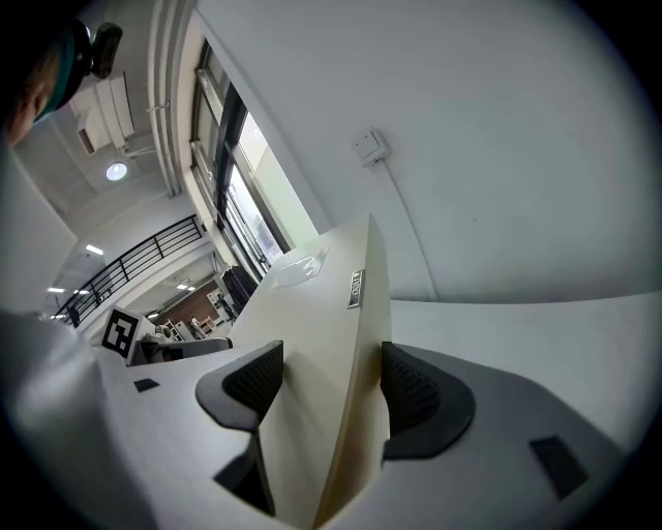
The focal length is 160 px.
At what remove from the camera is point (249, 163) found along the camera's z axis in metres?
1.426

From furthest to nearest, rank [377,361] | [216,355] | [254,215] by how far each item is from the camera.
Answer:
[254,215] → [377,361] → [216,355]

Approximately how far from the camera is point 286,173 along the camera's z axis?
62.2 cm

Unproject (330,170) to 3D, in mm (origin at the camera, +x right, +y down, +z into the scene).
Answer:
(0, -344, 506)

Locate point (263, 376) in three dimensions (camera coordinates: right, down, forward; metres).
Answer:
(-0.045, 0.073, 0.087)

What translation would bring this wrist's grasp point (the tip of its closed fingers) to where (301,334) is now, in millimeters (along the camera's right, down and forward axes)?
(-16, 1, 11)

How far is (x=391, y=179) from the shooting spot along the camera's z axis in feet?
1.303

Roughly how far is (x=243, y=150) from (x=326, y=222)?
165.7 cm

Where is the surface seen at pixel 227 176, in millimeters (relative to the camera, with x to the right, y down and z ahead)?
(-1449, -1264, 1778)

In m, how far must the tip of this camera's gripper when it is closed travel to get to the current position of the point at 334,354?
0.015

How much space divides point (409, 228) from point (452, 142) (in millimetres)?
258

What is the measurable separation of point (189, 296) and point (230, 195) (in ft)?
13.519

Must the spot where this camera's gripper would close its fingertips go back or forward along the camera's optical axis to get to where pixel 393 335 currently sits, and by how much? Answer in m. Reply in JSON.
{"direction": "forward", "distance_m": 0.309}

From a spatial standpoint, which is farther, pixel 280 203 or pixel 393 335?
pixel 280 203

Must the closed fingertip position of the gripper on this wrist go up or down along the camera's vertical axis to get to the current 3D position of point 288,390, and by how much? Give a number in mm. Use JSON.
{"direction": "down", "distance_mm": 39}

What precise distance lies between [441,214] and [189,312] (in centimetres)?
626.7

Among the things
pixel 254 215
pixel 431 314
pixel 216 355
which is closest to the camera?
pixel 216 355

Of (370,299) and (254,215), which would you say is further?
(254,215)

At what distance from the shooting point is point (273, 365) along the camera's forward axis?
0.099 m

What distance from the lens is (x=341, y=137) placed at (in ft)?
1.347

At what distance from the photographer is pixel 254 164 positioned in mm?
1375

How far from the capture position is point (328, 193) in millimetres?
565

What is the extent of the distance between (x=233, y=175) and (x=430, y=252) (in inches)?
93.43

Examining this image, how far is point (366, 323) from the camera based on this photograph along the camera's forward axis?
0.345 feet

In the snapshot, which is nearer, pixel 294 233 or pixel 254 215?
pixel 294 233

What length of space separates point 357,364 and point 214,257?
549.4 cm

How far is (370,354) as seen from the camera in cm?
10.0
